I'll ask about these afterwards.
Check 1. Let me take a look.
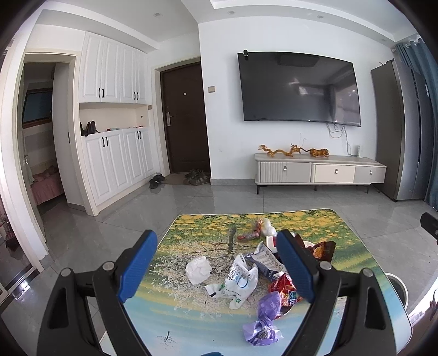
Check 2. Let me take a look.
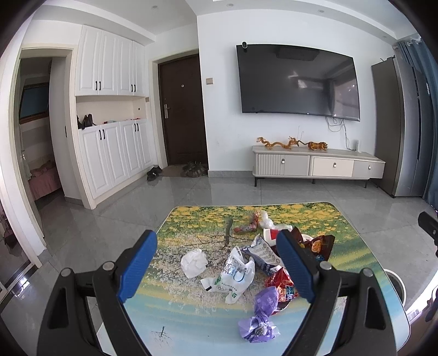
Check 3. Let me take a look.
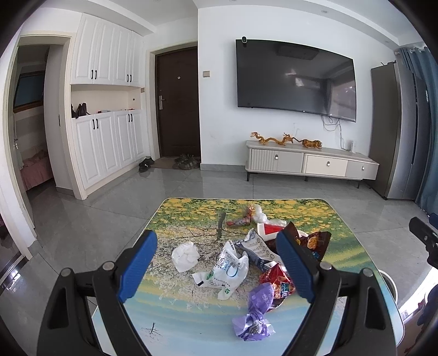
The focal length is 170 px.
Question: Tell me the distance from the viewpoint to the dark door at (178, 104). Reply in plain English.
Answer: Roughly 254 cm.

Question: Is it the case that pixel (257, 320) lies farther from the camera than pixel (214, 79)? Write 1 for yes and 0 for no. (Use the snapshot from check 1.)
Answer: 0

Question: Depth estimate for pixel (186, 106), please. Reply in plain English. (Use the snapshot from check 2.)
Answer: Its depth is about 258 cm.

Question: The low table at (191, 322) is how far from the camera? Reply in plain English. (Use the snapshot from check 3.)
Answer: That's 20 cm.

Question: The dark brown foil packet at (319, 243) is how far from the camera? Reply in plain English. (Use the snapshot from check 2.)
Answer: Looks like 26 cm.

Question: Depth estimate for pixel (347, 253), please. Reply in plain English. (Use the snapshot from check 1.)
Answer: 31 cm.

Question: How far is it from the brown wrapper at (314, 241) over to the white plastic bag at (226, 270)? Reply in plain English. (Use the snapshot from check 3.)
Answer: I get 17 cm.

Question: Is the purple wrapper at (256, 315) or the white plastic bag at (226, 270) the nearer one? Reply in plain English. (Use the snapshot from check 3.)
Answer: The closer one is the purple wrapper.

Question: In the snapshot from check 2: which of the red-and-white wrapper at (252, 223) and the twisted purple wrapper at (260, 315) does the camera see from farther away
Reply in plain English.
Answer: The red-and-white wrapper, it's more distant.

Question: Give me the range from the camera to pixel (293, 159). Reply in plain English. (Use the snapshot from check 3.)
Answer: Around 167 cm.

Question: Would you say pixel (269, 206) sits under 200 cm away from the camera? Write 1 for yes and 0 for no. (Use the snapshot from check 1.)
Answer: 1

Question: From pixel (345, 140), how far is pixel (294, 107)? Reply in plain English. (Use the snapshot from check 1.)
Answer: Around 83 cm.

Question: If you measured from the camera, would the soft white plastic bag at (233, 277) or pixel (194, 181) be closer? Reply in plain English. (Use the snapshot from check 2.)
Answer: The soft white plastic bag at (233, 277) is closer.

